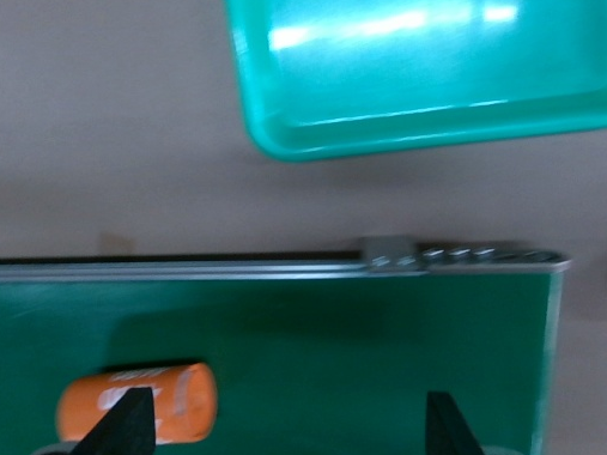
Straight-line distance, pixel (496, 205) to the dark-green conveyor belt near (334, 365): 15.4 centimeters.
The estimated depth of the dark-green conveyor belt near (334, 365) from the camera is 28.2 centimeters.
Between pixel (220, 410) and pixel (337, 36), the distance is 25.2 centimeters.
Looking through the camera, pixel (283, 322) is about 27.9 centimeters away.
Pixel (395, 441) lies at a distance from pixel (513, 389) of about 8.0 centimeters.
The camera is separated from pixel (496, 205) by 31.1 centimeters.
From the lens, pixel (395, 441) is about 29.0 centimeters away.
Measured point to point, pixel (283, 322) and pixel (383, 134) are 13.2 centimeters apart.
